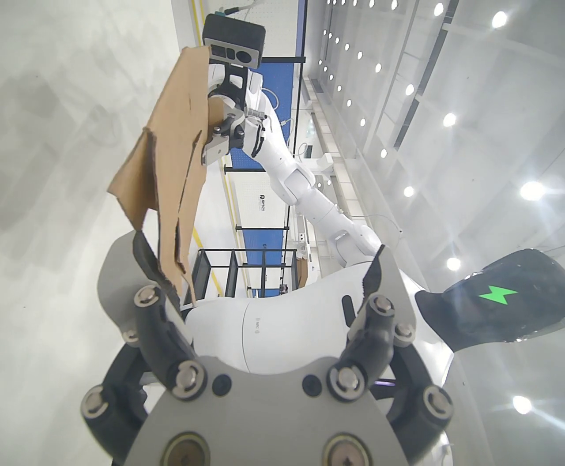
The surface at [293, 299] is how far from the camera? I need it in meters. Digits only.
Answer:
0.547
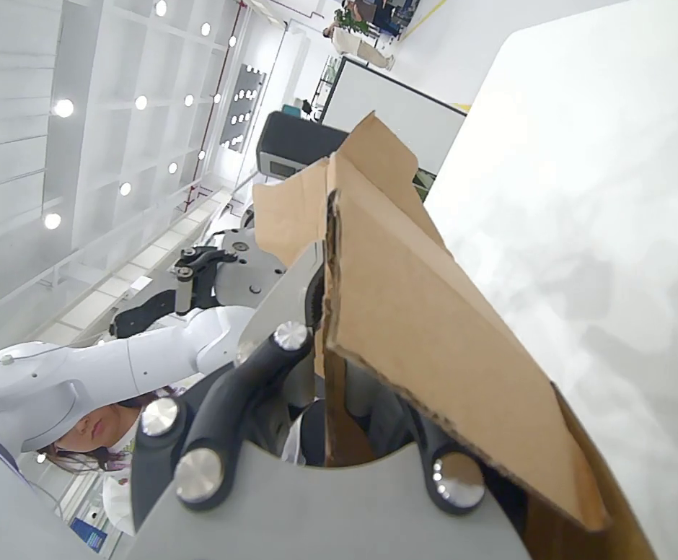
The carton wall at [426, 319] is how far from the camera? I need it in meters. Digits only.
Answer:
0.074
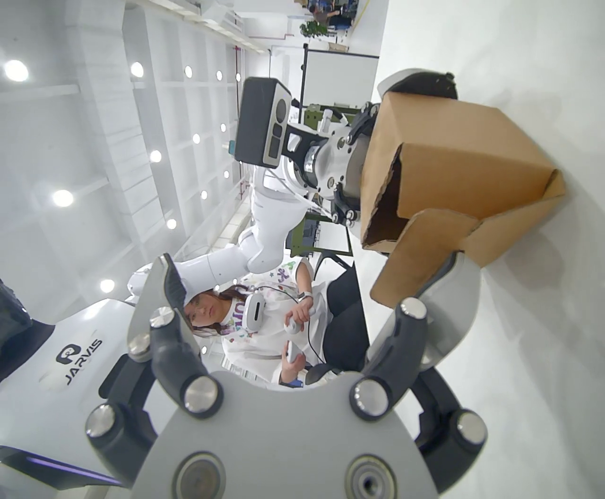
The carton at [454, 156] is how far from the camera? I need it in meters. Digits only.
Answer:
0.102
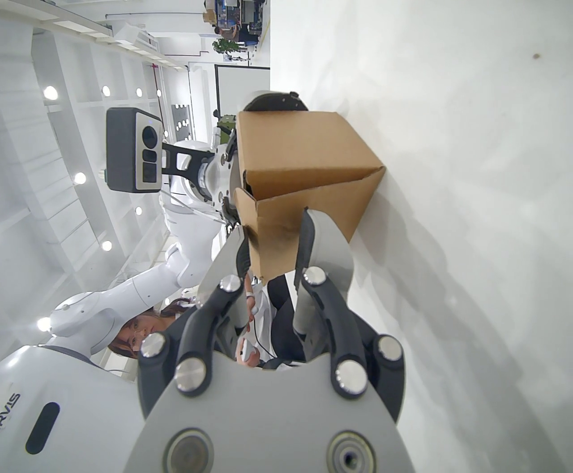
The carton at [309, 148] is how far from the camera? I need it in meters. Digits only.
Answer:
0.127
